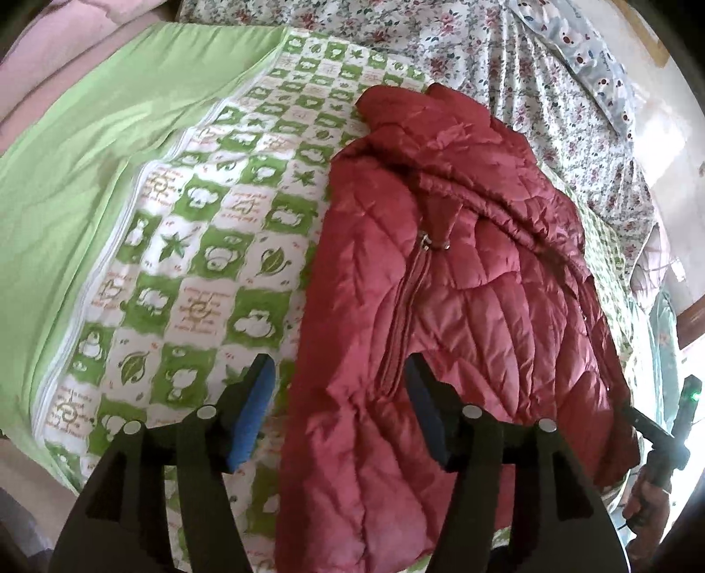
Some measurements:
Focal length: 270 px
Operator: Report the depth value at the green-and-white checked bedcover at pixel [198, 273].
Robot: around 176 mm
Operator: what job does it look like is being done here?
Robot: It looks like a garment laid out on a bed is being handled, maybe to fold it.
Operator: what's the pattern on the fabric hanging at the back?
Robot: small flowers on white
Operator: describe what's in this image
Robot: A dark red quilted jacket lies on a green and white checked bedcover, with black gripper jaws in the foreground, floral fabric behind, and a hand holding a black device at the right edge.
